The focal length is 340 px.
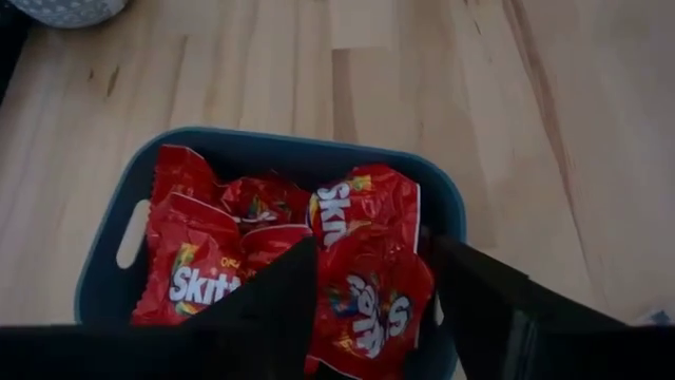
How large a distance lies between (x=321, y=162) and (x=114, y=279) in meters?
0.108

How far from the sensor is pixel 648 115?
0.214 meters

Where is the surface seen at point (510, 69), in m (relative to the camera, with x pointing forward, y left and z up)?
(0.233, -0.117, 0.085)

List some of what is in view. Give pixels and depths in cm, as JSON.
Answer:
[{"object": "blue tray", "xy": [317, 149], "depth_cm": 16.0}]

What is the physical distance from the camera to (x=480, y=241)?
19.4 cm

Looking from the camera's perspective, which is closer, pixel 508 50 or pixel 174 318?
pixel 174 318

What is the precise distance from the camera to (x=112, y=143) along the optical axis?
23.3 cm

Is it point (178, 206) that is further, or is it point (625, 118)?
point (625, 118)

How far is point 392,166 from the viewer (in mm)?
157

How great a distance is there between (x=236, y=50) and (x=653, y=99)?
28.5 cm

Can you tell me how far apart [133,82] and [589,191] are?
314 mm

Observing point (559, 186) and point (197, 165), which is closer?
point (197, 165)

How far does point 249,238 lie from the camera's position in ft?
0.479

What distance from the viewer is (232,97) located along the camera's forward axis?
0.239 metres

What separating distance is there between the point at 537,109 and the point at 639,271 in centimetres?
11.0

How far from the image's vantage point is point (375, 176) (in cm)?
14.9

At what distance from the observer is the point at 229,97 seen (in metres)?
0.239

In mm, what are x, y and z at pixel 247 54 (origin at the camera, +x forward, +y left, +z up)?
(251, 68, 102)
